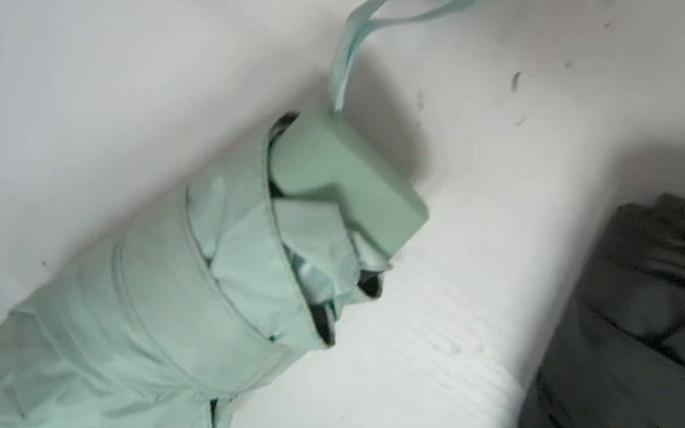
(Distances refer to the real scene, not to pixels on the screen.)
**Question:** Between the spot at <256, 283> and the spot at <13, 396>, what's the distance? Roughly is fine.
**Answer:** 0.09 meters

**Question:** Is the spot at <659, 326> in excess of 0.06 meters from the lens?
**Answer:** yes

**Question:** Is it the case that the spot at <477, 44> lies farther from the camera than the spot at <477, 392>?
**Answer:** no

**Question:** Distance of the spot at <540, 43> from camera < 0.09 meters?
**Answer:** no

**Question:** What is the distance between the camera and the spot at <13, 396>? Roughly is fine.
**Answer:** 0.17 meters

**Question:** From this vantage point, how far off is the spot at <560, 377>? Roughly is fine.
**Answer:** 0.16 meters

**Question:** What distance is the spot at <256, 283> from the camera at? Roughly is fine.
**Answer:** 0.15 meters

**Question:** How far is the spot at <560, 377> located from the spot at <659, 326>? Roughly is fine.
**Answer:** 0.03 meters

